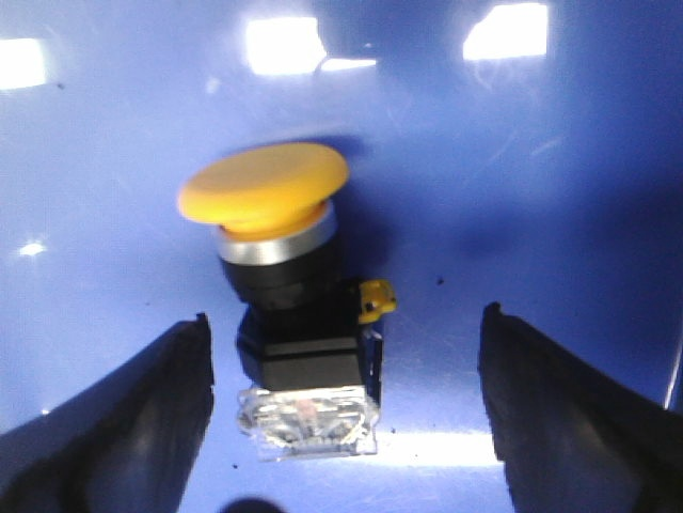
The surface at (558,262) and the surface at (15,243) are 0.16 m apart.
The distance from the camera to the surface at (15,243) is 0.16 m.
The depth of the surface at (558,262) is 0.14 m.
